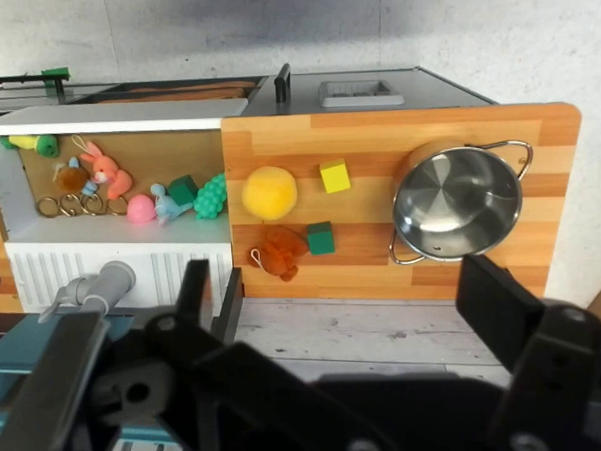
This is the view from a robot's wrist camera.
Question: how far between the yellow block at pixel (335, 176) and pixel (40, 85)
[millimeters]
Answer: 786 mm

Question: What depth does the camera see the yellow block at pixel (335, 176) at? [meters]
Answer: 0.528 m

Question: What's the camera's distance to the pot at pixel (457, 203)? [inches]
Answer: 22.0 in

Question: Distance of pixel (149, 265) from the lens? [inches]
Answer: 24.8 in

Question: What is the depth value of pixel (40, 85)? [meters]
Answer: 0.961 m

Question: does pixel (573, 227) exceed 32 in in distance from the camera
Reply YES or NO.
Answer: YES

